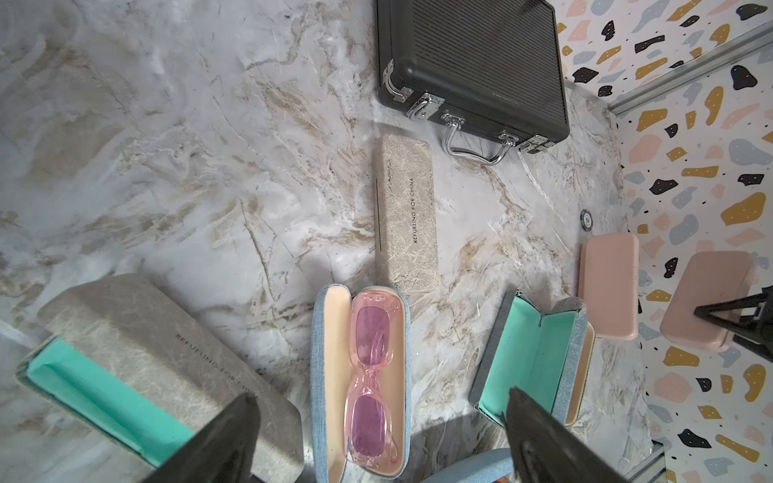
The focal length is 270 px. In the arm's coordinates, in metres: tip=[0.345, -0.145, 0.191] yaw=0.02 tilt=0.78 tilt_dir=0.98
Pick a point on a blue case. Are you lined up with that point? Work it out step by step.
Blue case: pixel (319, 377)
Spot straight below the gripper: (286, 337)
Gap right in the image ≈ 0.017 m
Gap up in the image ≈ -0.023 m
Image right, in the arm's axes = (cos(yaw), sin(yaw)) = (cos(0.02), sin(0.02)) = (1.000, 0.020)
Image up, in the arm's axes = (-sin(yaw), cos(yaw)) = (-0.020, 1.000)
Move = gap right · image right + gap up · image up = 0.017 · (1.000, 0.020) + (-0.023) · (-0.020, 1.000) = (0.017, -0.023) m
New position = tip + move = (0.345, -0.145) + (0.017, -0.023) = (0.362, -0.168) m
Length of the move = √(0.017² + (-0.023)²) = 0.029 m
Lined up (within 0.02 m)? 0.029 ≥ 0.02, so no
